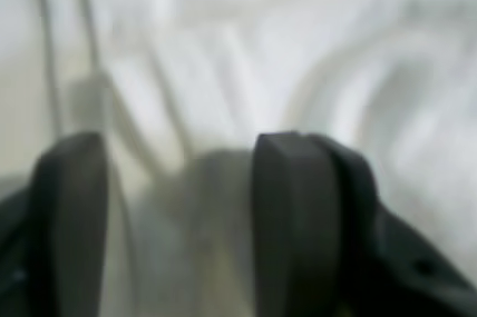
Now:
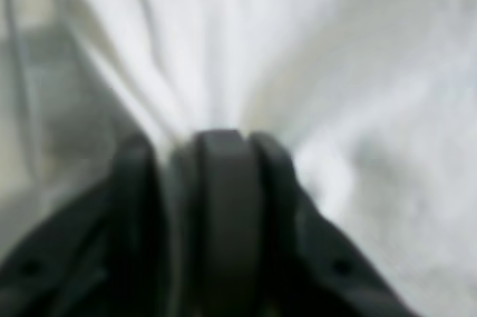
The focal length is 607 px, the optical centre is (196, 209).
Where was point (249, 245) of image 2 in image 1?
moved
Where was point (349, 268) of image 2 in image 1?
on the gripper
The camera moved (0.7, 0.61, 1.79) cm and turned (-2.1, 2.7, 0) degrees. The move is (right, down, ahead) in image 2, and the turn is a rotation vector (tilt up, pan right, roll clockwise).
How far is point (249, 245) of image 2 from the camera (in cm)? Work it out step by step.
Same point in image 1: it moved, so can't triangulate
Estimated depth ≈ 9.0 cm
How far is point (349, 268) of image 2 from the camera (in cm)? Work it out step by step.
Same point in image 1: it moves with the camera, so can't triangulate
Estimated depth ≈ 8.5 cm
